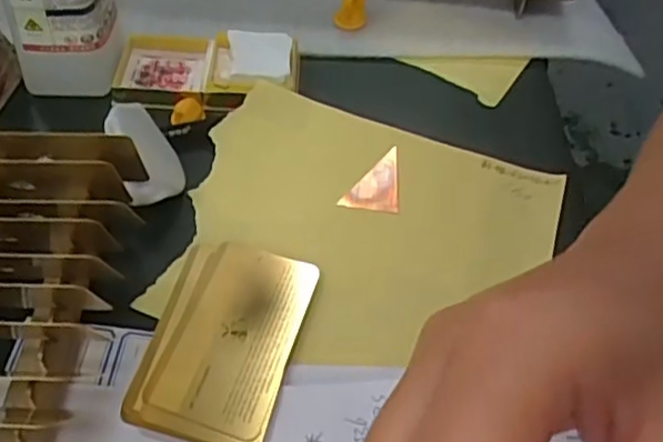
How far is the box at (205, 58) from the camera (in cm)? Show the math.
Opposite edges: (119, 65), (298, 59)
Actual size ≈ 10.8 cm
Size in the image = √((298 - 119)² + (65 - 59)²) = 179 px
Focal length ≈ 700 px
Distance from the camera = focal length × actual size / size in the image = 700 × 10.8 / 179 = 42.2 cm
